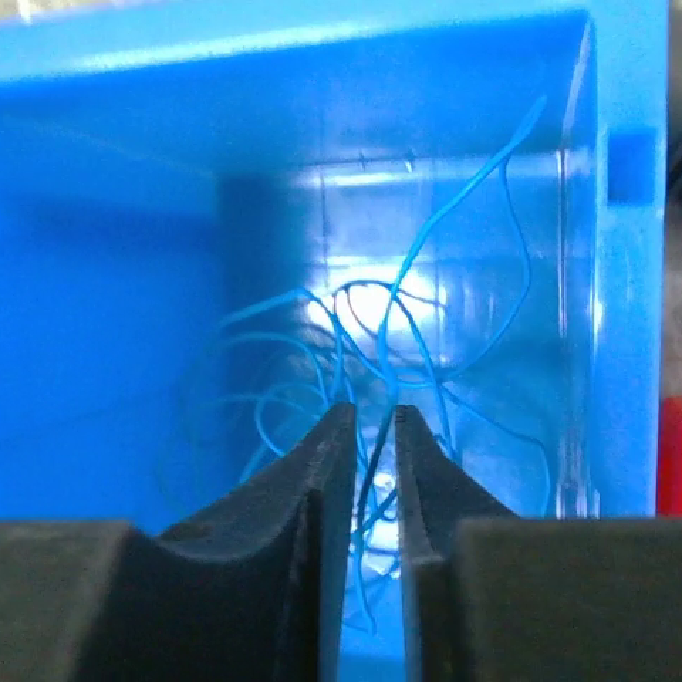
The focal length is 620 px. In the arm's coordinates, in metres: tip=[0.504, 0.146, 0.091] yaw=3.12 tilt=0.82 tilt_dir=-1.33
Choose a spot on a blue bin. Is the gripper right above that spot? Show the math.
Blue bin: at (174, 159)
Spot straight below the gripper: (434, 375)
Offset right in the picture ≈ -0.076 m
Offset up in the picture ≈ 0.070 m
Picture right, in the arm's axes = (cos(yaw), sin(yaw)) = (cos(3.12), sin(3.12)) = (-1.000, 0.022)
Picture up, in the arm's axes = (-sin(yaw), cos(yaw)) = (-0.022, -1.000)
Move = offset right · picture right + offset up · picture up = -0.076 · (-1.000, 0.022) + 0.070 · (-0.022, -1.000) = (0.074, -0.072) m
Goal = tip + move = (0.504, 0.146) + (0.074, -0.072) = (0.578, 0.074) m
Length of the move = √(0.074² + (-0.072)²) = 0.103 m
Lined up (within 0.02 m)? 0.103 ≥ 0.02, so no
